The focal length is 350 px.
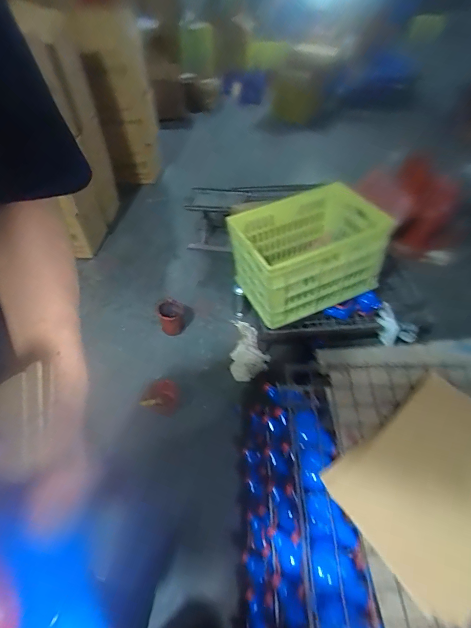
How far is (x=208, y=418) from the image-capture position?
4.070ft

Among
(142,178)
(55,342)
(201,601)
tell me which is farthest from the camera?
(142,178)

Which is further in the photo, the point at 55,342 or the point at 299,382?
the point at 299,382

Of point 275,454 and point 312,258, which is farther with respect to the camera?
point 312,258

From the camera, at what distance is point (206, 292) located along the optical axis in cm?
161.1

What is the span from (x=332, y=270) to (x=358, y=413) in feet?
1.85

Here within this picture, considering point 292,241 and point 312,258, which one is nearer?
point 312,258

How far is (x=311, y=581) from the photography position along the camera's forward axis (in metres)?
0.58

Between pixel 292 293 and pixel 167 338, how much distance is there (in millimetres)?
605

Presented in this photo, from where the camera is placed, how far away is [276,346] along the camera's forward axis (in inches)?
55.87

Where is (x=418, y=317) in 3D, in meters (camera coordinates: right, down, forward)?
(0.661, 0.012, 1.264)

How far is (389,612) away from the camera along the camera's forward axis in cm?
53.9

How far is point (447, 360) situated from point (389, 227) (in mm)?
529

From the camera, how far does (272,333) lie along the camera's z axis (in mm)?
1352

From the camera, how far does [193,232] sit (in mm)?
1926

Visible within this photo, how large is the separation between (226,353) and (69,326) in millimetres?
1126

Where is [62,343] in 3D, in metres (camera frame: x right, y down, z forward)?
(-0.154, 0.026, 0.311)

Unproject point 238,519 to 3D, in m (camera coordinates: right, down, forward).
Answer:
(0.008, 0.593, 1.010)

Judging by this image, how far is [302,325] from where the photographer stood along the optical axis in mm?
1340

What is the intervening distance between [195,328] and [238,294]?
24.3 cm

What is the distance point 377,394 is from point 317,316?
62.1 cm

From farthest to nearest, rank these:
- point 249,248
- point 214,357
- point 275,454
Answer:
point 214,357 > point 249,248 > point 275,454

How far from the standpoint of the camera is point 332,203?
130.3 cm
